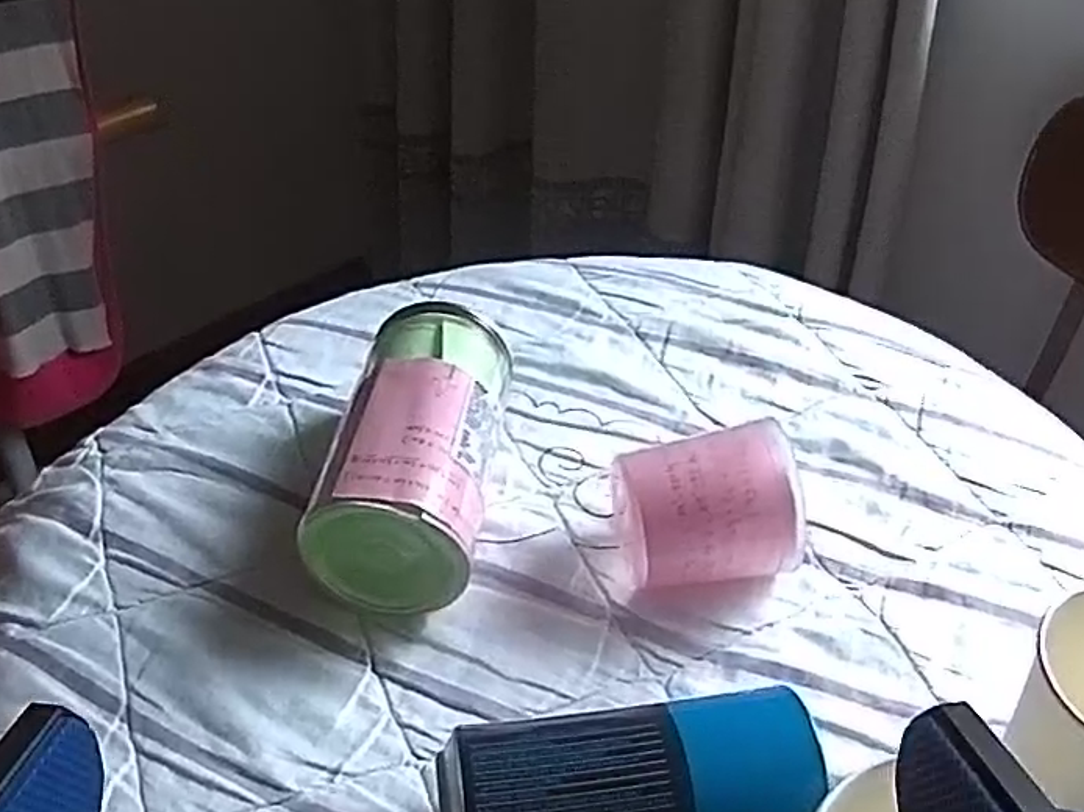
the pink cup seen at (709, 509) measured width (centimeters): 7.1
